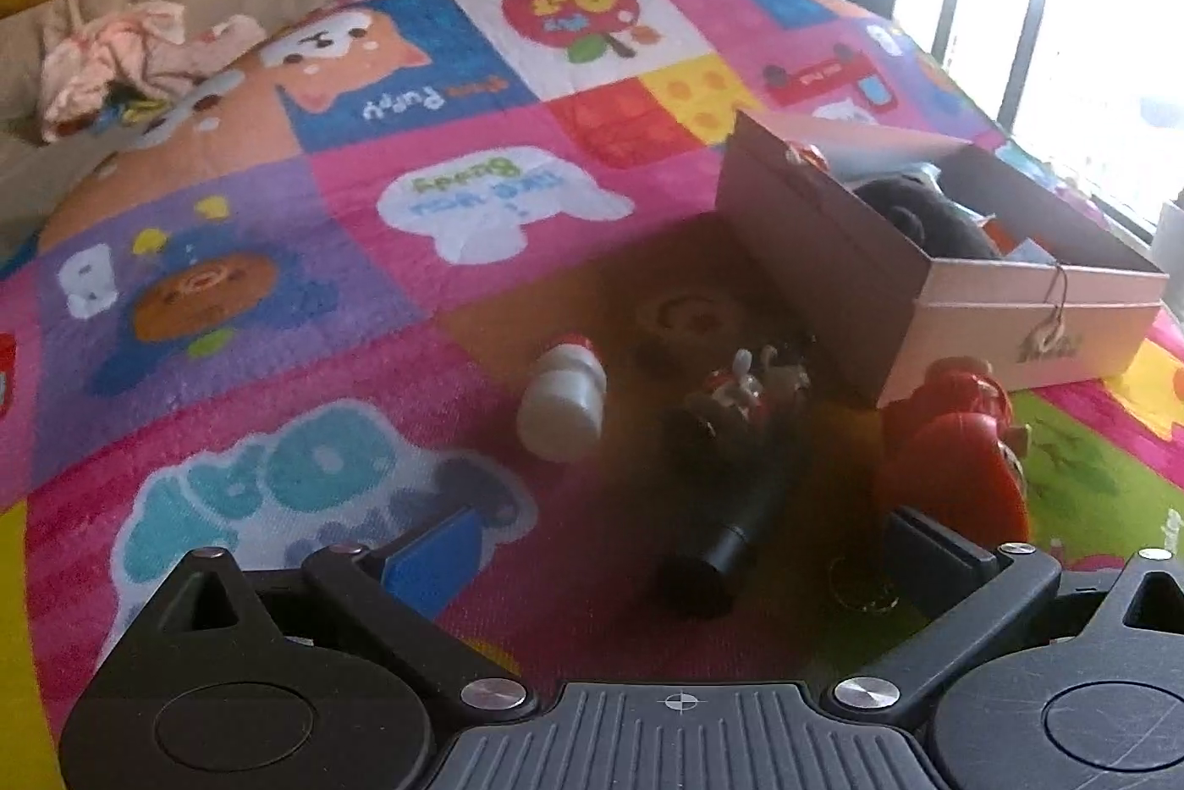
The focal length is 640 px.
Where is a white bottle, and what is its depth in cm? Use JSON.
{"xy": [562, 404], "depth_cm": 19.1}
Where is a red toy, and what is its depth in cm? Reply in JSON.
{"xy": [957, 450], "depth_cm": 15.1}
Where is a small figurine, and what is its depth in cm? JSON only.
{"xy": [746, 390], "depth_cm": 20.1}
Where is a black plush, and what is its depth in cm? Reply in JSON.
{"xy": [922, 213], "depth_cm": 26.0}
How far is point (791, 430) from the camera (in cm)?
21.0
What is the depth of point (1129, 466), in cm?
24.1
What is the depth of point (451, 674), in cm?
6.4
